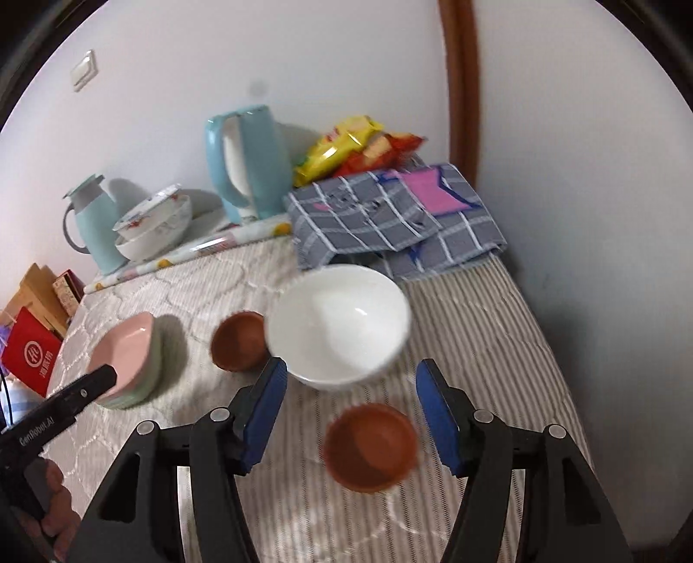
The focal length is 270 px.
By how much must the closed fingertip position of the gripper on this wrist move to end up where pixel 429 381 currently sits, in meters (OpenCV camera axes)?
(0.028, -0.004, -0.036)

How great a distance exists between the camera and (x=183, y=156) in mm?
444

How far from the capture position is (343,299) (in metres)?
0.26

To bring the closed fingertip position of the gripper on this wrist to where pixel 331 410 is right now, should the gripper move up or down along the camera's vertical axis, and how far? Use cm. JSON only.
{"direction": "down", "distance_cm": 6.7}

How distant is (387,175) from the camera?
34.8 centimetres

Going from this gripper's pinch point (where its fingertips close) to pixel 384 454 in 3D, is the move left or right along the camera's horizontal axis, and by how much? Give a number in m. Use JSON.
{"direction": "right", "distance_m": 0.025}

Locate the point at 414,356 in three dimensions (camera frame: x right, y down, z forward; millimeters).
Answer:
(61, 60, 250)

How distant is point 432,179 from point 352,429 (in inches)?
13.15

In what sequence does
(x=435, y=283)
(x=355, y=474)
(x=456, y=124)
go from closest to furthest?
(x=355, y=474), (x=435, y=283), (x=456, y=124)

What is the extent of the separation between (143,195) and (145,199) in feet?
0.04

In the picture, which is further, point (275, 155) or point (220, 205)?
point (220, 205)

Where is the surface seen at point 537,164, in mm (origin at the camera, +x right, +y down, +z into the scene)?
(291, -205, 306)

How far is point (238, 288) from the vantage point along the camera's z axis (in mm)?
349

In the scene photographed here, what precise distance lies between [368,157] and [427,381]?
0.35 metres

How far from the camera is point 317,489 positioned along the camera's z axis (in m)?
0.18

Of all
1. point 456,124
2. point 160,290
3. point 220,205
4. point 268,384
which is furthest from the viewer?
point 220,205

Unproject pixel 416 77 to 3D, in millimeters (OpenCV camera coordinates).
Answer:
(132, -444, 399)

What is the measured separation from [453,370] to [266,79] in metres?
0.57

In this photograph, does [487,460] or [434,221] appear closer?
[487,460]

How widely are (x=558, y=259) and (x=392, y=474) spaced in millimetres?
381

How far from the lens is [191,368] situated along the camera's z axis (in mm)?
269

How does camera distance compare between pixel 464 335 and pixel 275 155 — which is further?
pixel 275 155

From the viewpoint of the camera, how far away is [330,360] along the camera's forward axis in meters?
0.24

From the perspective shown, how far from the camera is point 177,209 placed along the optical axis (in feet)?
1.32

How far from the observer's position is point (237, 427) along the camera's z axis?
0.07 metres

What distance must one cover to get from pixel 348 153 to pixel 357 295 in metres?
0.28

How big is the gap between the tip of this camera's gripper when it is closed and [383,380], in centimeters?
12.0
